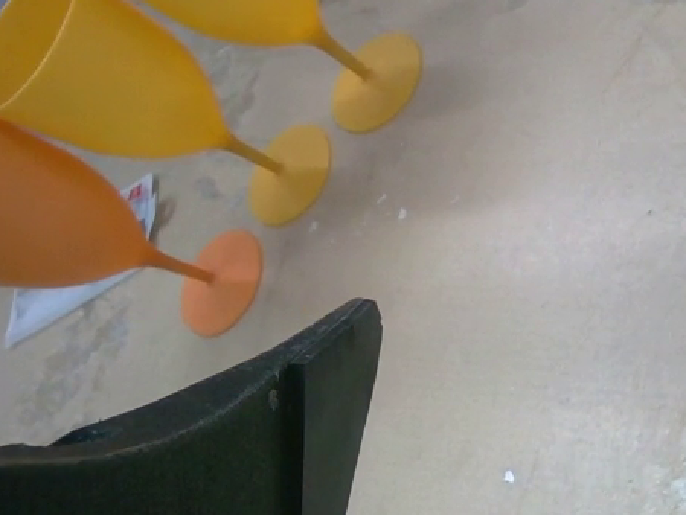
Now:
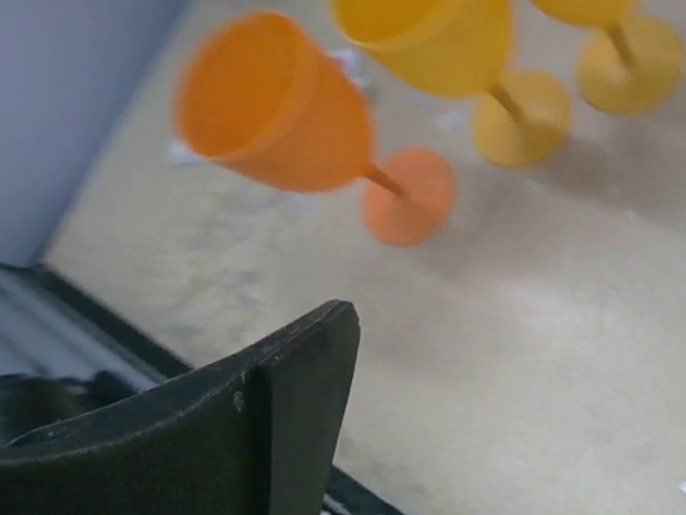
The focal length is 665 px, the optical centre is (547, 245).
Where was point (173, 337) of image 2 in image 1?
out of view
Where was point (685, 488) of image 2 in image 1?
[509, 477]
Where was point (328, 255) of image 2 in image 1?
[147, 375]
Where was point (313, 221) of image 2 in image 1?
[131, 348]
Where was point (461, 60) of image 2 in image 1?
[125, 98]
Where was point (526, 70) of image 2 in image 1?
[292, 126]
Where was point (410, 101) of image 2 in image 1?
[201, 198]
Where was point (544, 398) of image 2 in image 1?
hidden
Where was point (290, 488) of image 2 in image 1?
on the gripper
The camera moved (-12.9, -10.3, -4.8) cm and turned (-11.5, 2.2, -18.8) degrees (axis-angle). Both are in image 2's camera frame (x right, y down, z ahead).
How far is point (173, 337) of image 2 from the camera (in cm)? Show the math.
Same point in image 1: out of view, so can't triangulate
Depth by eye: about 51.3 cm
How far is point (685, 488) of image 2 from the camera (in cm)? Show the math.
Same point in image 1: (509, 477)
Lens distortion: small
With the camera's turn undone = (509, 477) rotated by (11.5, -2.2, 18.8) degrees = (437, 311)
Shift in x = 437 - 685 = -248 px
Pixels from centre = 437 - 547 = -110 px
Depth = (focal length * move right - pixels from centre * move ahead) / shift = (665 * (-12.9) - (-110) * (-4.8)) / (-248) = (-8578.5 - 528) / (-248) = -9106.5 / (-248) = 36.7 cm
